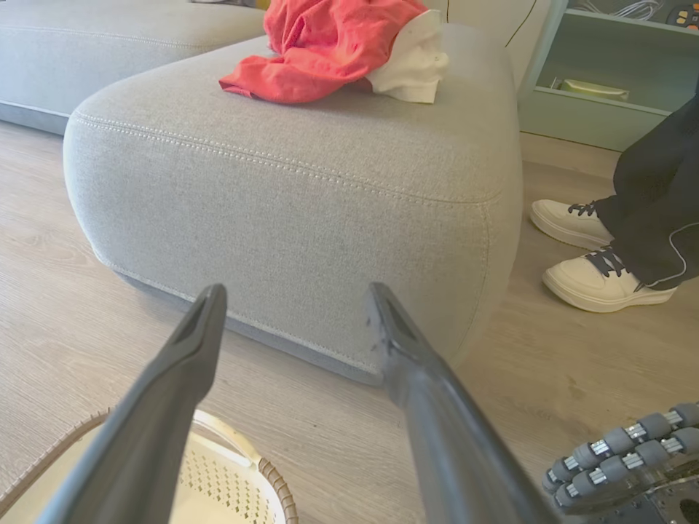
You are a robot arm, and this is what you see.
Of the two, the point at (185, 401) and the point at (372, 399), which is closest to the camera?
Answer: The point at (185, 401)
What distance is the point at (209, 247) from the camera at?
Answer: 39.4 centimeters
camera to the point at (83, 317) distance pls
Answer: 55.8 centimeters
At what distance from the camera does the point at (539, 420) appear?
Answer: 55.1 centimeters
At what distance from the camera does the point at (498, 390) appear?
Answer: 57.9 centimeters
Camera distance of the point at (73, 308)?
Answer: 56.8 centimeters
